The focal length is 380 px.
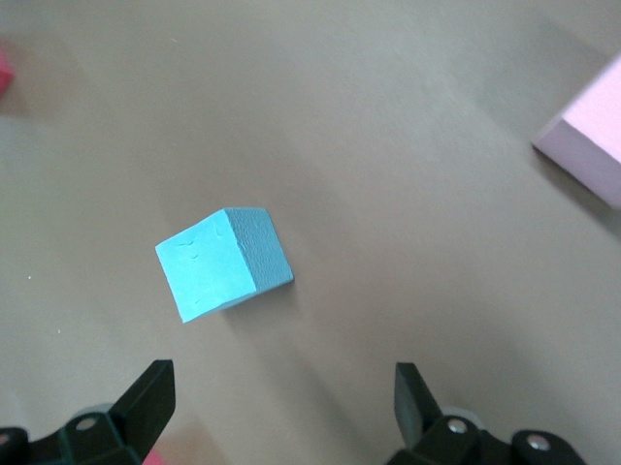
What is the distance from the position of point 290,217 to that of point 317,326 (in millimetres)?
86

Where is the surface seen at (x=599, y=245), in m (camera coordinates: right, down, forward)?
(0.169, 0.007, 0.220)

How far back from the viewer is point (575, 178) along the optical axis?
0.222m

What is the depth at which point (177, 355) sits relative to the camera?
0.330 meters

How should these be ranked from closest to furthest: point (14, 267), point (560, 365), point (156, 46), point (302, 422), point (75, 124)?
1. point (560, 365)
2. point (302, 422)
3. point (156, 46)
4. point (75, 124)
5. point (14, 267)

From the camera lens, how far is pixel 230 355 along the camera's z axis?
31.1 cm

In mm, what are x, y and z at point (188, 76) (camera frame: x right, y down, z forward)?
(-104, -132, 311)

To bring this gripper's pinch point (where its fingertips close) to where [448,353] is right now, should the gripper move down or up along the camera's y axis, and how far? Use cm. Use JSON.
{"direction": "down", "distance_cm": 2.1}

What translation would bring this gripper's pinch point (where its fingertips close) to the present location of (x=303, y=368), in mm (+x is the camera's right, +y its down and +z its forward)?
(3, 44, 126)

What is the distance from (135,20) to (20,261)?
0.897 ft

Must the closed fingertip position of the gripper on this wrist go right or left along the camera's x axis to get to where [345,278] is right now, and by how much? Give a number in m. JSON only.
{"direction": "right", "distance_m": 0.035}

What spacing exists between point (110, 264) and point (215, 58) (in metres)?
0.211

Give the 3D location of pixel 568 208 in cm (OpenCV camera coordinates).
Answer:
(15.4, -1.5, 22.4)

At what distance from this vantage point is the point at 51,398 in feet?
1.272

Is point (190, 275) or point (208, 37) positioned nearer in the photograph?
point (190, 275)

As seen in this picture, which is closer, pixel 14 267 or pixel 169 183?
pixel 169 183

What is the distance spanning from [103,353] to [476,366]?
0.332m

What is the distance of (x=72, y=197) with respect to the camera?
36.4 centimetres

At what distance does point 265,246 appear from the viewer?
26.8 centimetres

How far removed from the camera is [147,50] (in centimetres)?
32.4

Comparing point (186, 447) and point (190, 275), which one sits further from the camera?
point (186, 447)

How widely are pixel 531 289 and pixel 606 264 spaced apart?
4.3 centimetres

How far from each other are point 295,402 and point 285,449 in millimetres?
41

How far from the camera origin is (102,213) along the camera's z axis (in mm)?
352

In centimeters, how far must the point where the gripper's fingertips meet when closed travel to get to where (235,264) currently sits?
9.4

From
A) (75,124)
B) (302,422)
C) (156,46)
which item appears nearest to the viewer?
(302,422)

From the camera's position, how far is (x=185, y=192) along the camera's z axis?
31.8 cm
